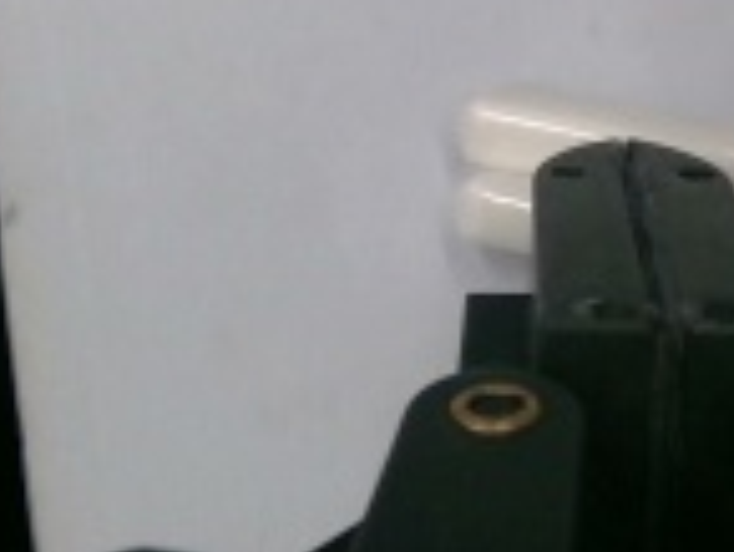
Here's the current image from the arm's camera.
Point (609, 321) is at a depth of 7.1 cm.
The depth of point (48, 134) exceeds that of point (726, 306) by 6.0 cm.
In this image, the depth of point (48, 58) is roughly 13.4 cm.
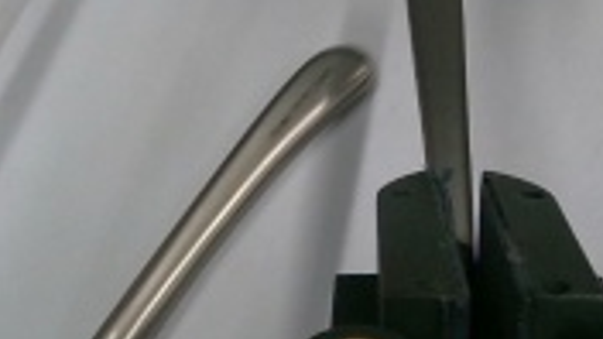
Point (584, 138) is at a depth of 19.9 cm.
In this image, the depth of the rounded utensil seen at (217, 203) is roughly 19.8 cm.
